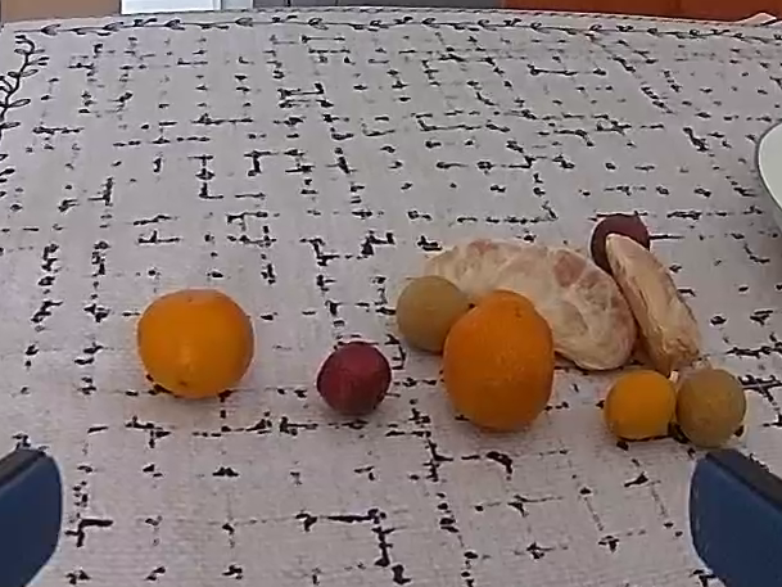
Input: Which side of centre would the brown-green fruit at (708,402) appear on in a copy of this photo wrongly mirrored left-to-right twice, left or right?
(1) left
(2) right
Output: (2)
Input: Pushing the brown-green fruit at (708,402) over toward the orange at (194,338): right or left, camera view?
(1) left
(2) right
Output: (1)
